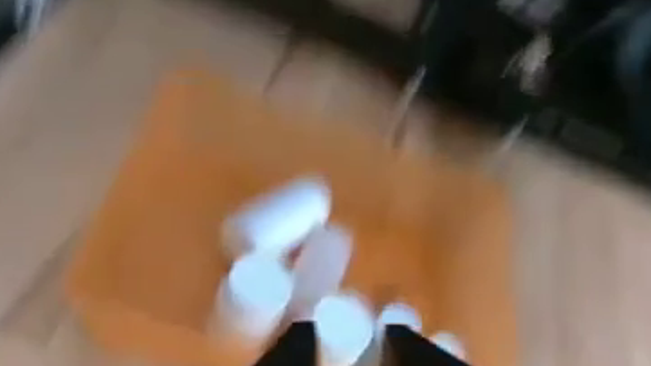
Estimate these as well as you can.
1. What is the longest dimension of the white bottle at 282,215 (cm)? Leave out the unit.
7.8
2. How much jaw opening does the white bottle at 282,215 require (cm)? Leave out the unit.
4.0
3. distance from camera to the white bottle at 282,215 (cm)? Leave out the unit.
37.7
